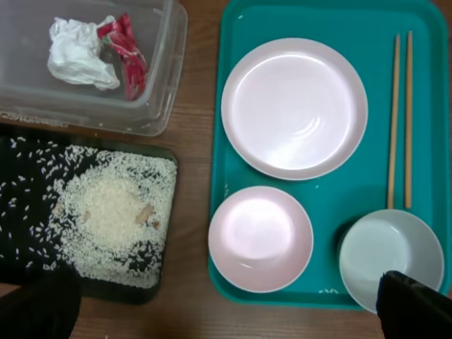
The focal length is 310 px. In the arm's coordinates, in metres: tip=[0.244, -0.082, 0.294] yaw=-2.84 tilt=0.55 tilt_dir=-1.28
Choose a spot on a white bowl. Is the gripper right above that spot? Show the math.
White bowl: at (392, 260)
Spot straight below the gripper: (228, 222)
Gap right in the picture: about 0.208 m
Gap up in the picture: about -0.050 m
Picture right, in the arm's axes = (cos(yaw), sin(yaw)) = (cos(-2.84), sin(-2.84)) = (-0.955, -0.297)
Picture up, in the arm's axes = (-sin(yaw), cos(yaw)) = (0.297, -0.955)
Move = gap right * picture right + gap up * picture up = 0.208 * (-0.955, -0.297) + (-0.050) * (0.297, -0.955) = (-0.213, -0.014) m
New position = tip + move = (0.244, -0.082) + (-0.213, -0.014) = (0.031, -0.096) m
Distance to move = sqrt((-0.213)^2 + (-0.014)^2) = 0.213 m
Lined up (within 0.02 m)? 0.213 >= 0.02, so no
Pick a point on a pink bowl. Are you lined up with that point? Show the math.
Pink bowl: at (260, 237)
Spot straight below the gripper: (228, 222)
Gap right in the picture: about 0.041 m
Gap up in the picture: about -0.021 m
Picture right, in the arm's axes = (cos(yaw), sin(yaw)) = (cos(-2.84), sin(-2.84)) = (-0.955, -0.297)
Picture up, in the arm's axes = (-sin(yaw), cos(yaw)) = (0.297, -0.955)
Move = gap right * picture right + gap up * picture up = 0.041 * (-0.955, -0.297) + (-0.021) * (0.297, -0.955) = (-0.045, 0.008) m
New position = tip + move = (0.244, -0.082) + (-0.045, 0.008) = (0.199, -0.074) m
Distance to move = sqrt((-0.045)^2 + 0.008^2) = 0.046 m
Lined up (within 0.02 m)? 0.046 >= 0.02, so no
